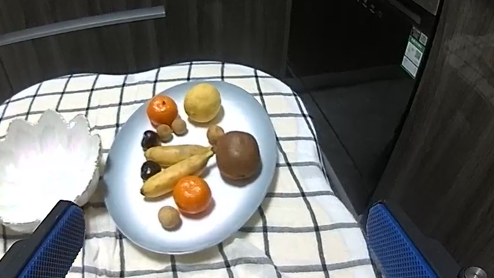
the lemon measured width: 5.4 centimetres.
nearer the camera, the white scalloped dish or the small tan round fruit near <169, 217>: The small tan round fruit.
